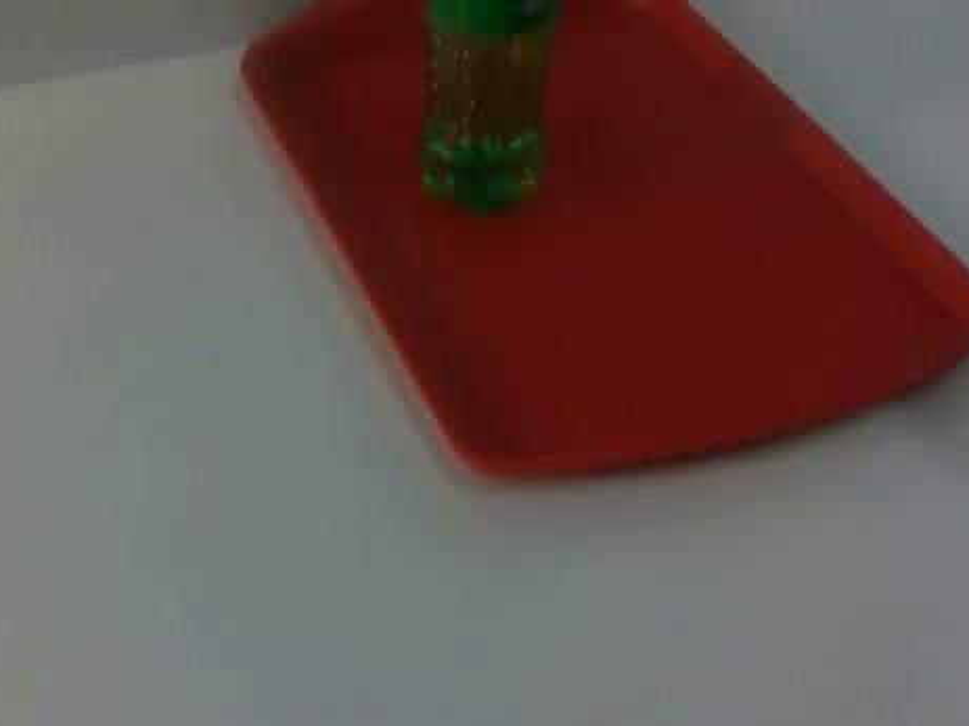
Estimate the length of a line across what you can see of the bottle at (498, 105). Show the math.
Physical span ~ 5.1 cm
Opposite edges: (430, 103), (540, 107)
Span in pixels = sqrt((540 - 430)**2 + (107 - 103)**2) = 110 px
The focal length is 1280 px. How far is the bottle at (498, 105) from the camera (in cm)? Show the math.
Distance = focal length * physical span / span in pixels = 1280 * 5.1 / 110 = 59.3 cm
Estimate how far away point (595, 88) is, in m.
0.69
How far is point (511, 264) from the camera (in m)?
0.60
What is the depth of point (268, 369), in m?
0.56
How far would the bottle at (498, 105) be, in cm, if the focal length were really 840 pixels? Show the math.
Distance = focal length * physical span / span in pixels = 840 * 5.1 / 110 = 38.9 cm
